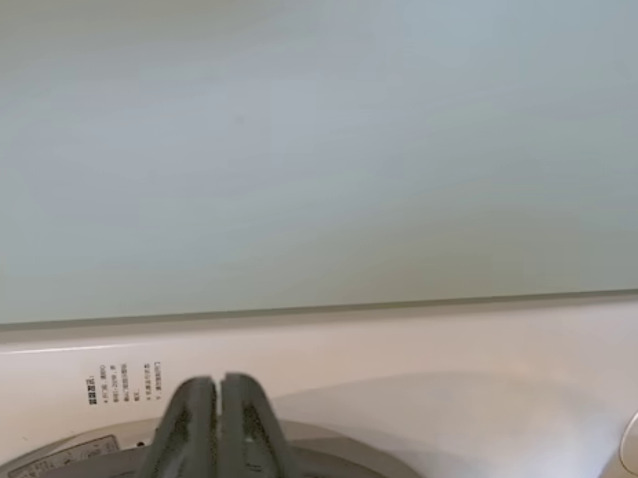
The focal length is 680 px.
Out of the surface at (108, 17) and the surface at (470, 177), the one further from the camera is the surface at (470, 177).
The range from the camera to the surface at (369, 13) is 33.1 centimeters.
Weighing the surface at (172, 32) against the surface at (584, 237) for camera distance, the nearer is the surface at (172, 32).
